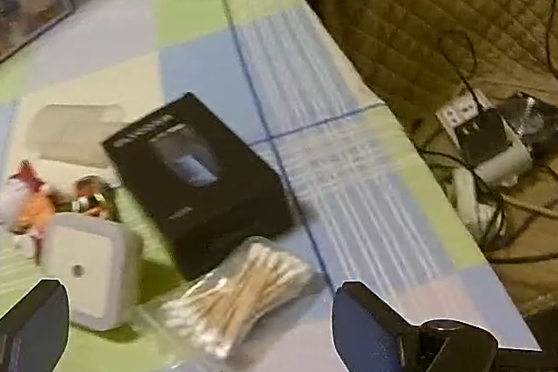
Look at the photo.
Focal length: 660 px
From the image, the width of the black box at 199,182 is estimated at 7.7 centimeters.
